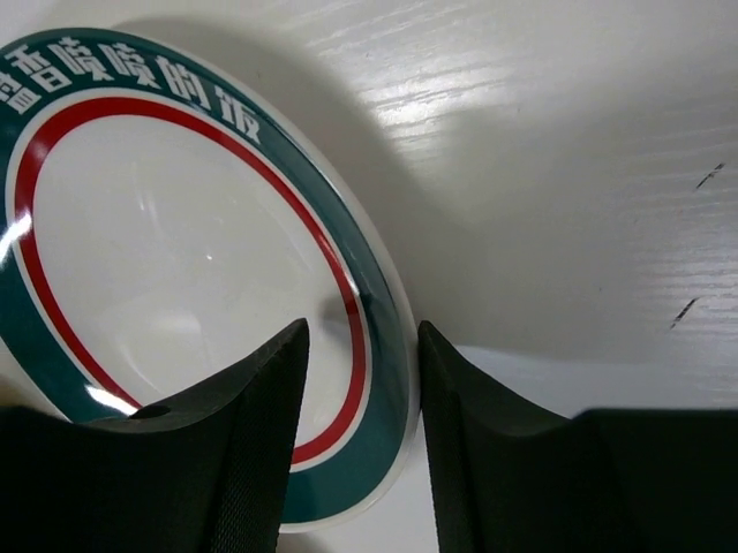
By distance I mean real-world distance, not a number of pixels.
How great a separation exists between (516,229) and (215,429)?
0.300 feet

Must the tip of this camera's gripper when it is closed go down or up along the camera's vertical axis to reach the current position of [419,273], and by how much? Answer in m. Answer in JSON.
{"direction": "up", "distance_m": 0.019}

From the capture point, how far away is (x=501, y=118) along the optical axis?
11.4 centimetres

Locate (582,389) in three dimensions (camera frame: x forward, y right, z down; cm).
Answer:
(13.8, 6.2, 3.6)

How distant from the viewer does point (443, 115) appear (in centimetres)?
11.8

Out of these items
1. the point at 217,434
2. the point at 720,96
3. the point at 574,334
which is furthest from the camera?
the point at 574,334

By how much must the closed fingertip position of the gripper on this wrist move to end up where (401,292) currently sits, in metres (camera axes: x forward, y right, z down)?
(-0.010, 0.013, -0.013)

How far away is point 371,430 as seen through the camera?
0.161m

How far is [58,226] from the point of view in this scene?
178mm

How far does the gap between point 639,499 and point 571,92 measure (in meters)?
0.099

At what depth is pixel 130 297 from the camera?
0.185 meters

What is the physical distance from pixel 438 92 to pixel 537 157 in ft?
0.099

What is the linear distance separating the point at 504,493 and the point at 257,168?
4.38 inches

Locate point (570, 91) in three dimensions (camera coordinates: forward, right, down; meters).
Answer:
(0.106, 0.045, -0.043)

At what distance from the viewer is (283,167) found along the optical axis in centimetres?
12.9

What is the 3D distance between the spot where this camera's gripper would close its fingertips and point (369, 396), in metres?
0.025

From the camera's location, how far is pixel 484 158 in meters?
0.119

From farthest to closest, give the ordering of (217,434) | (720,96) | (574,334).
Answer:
(574,334) → (720,96) → (217,434)

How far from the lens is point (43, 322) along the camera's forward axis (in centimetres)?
20.3

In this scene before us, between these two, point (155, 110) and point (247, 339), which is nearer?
point (155, 110)

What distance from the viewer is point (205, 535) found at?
6.8 centimetres

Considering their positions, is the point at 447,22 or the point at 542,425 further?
the point at 447,22

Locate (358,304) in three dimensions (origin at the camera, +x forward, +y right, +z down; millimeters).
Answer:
(142, -7, 10)

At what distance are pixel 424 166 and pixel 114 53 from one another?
9.2 centimetres

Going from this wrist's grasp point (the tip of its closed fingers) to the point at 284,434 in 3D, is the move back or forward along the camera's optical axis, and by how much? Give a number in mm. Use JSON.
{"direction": "back", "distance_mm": 39}

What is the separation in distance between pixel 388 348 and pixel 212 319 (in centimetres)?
7.4
